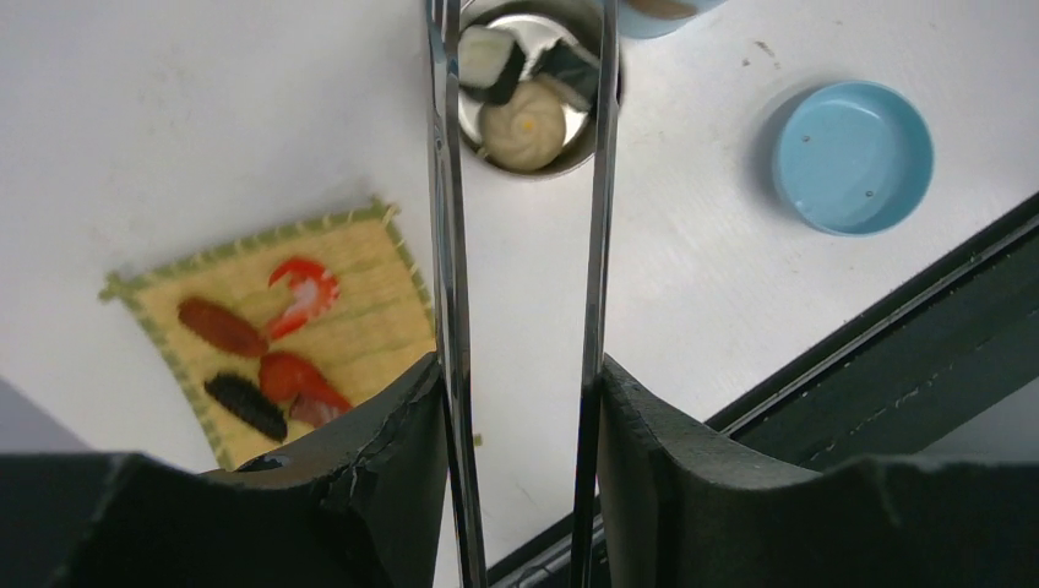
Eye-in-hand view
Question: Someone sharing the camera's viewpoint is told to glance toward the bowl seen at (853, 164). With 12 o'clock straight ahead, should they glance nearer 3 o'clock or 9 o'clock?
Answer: 3 o'clock.

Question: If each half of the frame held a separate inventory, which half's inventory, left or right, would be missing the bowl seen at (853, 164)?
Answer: Left.

